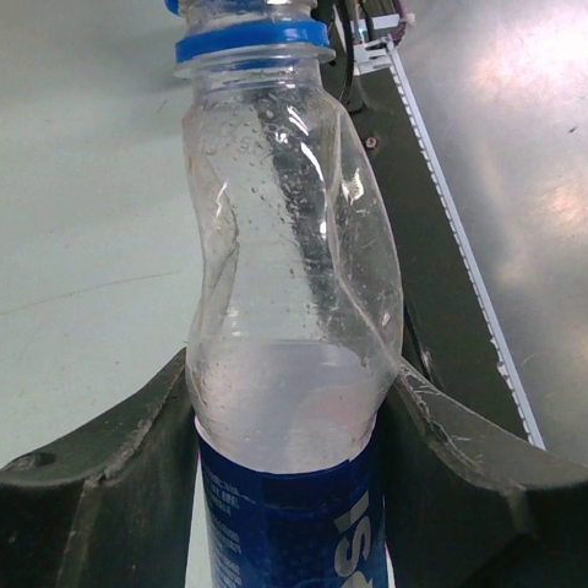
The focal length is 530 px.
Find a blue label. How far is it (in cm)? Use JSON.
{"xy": [297, 529], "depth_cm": 10.2}
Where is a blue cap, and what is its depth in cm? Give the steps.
Pixel: (257, 33)
Edges: (176, 47), (326, 29)
Apparent span = sqrt((326 - 176)**2 + (47 - 29)**2) = 151 px
Real span ~ 2.8 cm
Distance from the camera = focal length * real span / apparent span = 530 * 2.8 / 151 = 9.8 cm
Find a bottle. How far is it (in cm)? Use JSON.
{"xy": [297, 330], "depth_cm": 9.5}
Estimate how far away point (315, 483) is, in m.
0.100
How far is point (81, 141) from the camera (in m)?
0.432
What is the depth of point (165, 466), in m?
0.093
